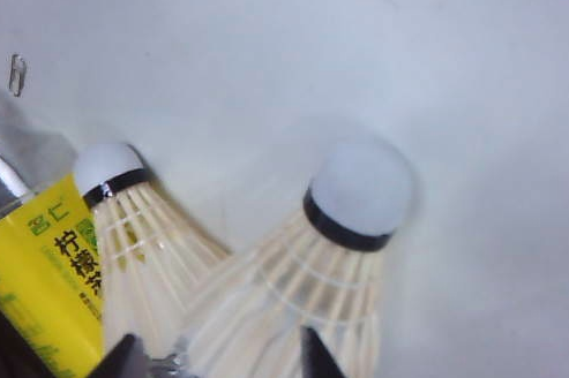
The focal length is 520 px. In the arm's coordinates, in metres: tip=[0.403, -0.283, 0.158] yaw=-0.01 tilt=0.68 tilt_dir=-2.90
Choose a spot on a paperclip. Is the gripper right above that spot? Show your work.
Paperclip: at (16, 70)
Spot straight below the gripper: (412, 145)
Gap right in the image ≈ -0.182 m
Gap up in the image ≈ -0.038 m (measured in the arm's xy plane; from this camera angle, the point appears above the landing spot)
Image right, in the arm's axes = (cos(yaw), sin(yaw)) = (cos(-0.01), sin(-0.01)) = (1.000, -0.010)
Image up, in the arm's axes = (-sin(yaw), cos(yaw)) = (0.010, 1.000)
Move = gap right × image right + gap up × image up = -0.182 × (1.000, -0.010) + (-0.038) × (0.010, 1.000) = (-0.182, -0.036) m
New position = tip + move = (0.403, -0.283) + (-0.182, -0.036) = (0.221, -0.319) m
Length of the move = √((-0.182)² + (-0.036)²) = 0.186 m
Lined up (within 0.02 m)? 0.186 ≥ 0.02, so no
